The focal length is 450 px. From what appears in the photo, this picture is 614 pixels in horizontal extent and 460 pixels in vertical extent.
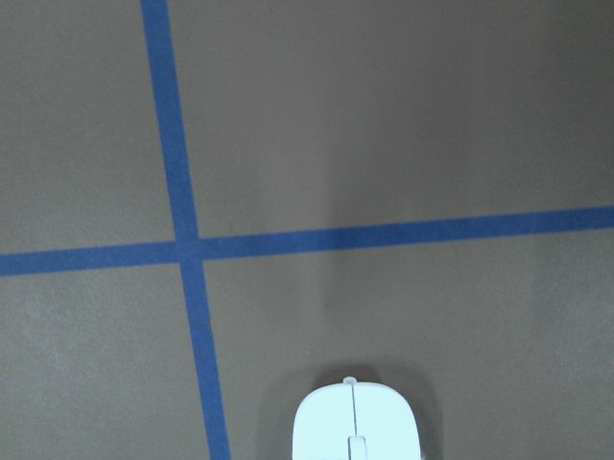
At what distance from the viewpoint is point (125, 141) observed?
182 millimetres

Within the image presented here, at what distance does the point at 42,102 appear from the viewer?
0.178 meters

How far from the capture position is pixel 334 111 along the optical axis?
7.12 inches

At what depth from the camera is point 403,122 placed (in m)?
0.182

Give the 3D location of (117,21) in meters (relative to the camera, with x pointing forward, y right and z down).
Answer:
(0.171, -0.073, -0.081)

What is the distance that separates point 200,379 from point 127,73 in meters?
0.139

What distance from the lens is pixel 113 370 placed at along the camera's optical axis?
0.209m

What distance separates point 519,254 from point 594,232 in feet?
0.111

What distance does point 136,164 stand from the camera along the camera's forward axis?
18.5cm

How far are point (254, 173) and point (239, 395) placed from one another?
107mm

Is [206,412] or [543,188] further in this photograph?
[206,412]

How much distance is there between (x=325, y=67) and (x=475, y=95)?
0.062 m

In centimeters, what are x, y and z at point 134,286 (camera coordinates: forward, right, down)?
(19.9, -7.7, 2.4)

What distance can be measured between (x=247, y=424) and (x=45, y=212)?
0.443 feet

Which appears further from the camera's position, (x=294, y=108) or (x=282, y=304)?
(x=282, y=304)

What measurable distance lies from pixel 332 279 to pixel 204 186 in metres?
0.069

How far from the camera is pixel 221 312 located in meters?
0.204

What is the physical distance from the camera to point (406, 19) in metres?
0.172

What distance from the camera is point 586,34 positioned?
0.175 meters

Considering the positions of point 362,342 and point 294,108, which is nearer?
point 294,108

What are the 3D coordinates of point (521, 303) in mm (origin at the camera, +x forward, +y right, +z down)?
(204, 98, 33)
